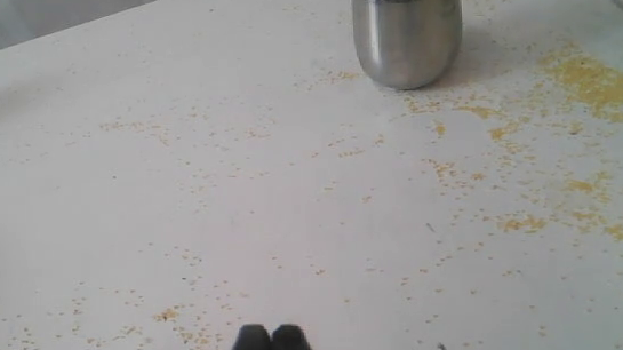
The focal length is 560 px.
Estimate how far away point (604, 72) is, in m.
0.367
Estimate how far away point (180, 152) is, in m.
0.425
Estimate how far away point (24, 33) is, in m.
0.763
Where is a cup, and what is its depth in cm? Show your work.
Location: (407, 9)
Edges: (353, 28), (461, 28)
Apparent size = 461 − 353 = 108 px
True size ≈ 7.1 cm
Depth = focal length × true size ÷ apparent size = 560 × 7.1 ÷ 108 = 36.8 cm
